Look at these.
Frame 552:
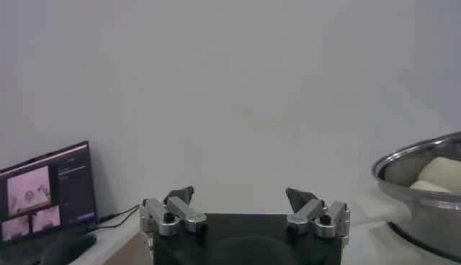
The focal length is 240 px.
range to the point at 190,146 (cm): 70.6
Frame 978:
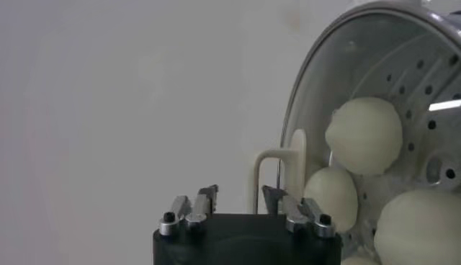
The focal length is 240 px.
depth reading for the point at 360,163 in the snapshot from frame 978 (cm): 24.4
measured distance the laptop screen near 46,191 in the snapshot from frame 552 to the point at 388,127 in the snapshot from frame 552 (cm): 101.1
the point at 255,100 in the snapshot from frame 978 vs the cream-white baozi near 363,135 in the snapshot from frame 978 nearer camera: cream-white baozi near 363,135 in the snapshot from frame 978
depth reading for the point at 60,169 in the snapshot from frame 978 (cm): 53.2
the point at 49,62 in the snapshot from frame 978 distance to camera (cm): 53.9
